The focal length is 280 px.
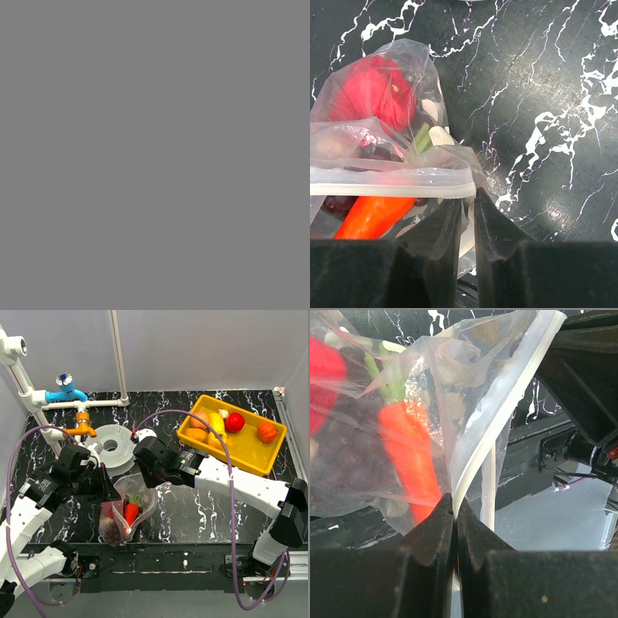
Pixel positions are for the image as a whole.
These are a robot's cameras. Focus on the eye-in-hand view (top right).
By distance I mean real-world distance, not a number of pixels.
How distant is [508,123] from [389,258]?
277mm

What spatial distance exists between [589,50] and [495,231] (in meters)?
0.262

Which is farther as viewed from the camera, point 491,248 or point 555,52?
point 555,52

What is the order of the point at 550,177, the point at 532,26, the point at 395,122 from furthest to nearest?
the point at 550,177 > the point at 532,26 > the point at 395,122

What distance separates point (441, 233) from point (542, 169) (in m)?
0.242

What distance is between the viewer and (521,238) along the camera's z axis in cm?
8.2

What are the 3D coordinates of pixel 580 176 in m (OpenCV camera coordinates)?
(0.130, 0.025, 0.306)

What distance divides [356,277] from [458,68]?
11.36 inches

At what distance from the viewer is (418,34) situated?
0.992ft

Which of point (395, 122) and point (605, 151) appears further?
point (605, 151)

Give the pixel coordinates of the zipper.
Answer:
[358,190]

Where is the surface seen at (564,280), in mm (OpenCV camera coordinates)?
(13, 16, 34)

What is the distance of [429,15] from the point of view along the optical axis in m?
0.297

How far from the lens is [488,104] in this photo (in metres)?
0.306

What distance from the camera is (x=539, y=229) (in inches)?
12.73

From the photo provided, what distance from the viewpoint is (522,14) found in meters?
0.284

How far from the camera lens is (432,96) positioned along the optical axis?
30.2 centimetres

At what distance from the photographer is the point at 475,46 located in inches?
11.66
